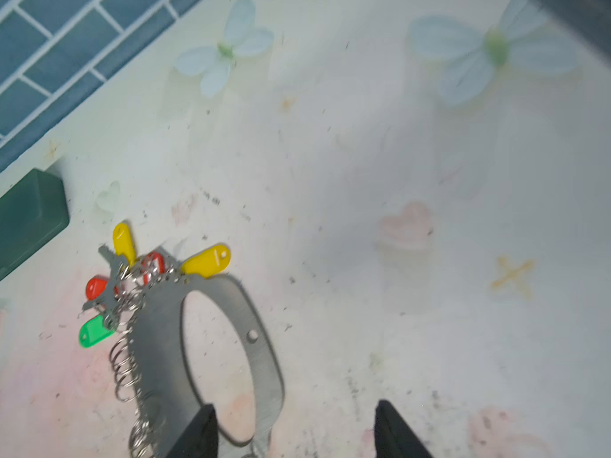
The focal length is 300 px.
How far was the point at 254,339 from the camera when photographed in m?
0.224

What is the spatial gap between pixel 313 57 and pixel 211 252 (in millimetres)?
189

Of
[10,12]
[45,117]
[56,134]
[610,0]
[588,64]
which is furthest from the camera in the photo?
[45,117]

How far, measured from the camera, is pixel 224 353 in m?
0.228

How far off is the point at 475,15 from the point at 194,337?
323mm

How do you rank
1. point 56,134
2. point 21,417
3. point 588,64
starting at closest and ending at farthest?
point 588,64
point 21,417
point 56,134

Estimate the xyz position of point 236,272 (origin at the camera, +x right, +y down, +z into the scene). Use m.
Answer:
(-0.057, 0.034, 0.245)

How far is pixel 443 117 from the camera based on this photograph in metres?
0.229

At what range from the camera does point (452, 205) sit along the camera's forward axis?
0.209 m

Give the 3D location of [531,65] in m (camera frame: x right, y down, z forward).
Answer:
(0.155, -0.105, 0.221)

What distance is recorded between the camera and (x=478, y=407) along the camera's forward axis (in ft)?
0.566

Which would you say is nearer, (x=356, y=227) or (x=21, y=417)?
(x=356, y=227)

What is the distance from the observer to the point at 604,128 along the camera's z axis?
196 mm

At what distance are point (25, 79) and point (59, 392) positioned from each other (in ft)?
1.142

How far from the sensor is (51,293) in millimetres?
305

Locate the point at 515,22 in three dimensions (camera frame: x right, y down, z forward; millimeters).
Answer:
(151, -140, 233)

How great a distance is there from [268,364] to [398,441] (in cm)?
15.6

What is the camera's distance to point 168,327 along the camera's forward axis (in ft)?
0.814

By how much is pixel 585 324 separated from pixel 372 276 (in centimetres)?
11.6

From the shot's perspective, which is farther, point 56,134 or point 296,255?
point 56,134

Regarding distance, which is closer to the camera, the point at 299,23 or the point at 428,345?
the point at 428,345

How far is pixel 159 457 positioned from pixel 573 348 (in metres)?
0.284

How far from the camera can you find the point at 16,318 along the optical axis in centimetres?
31.1
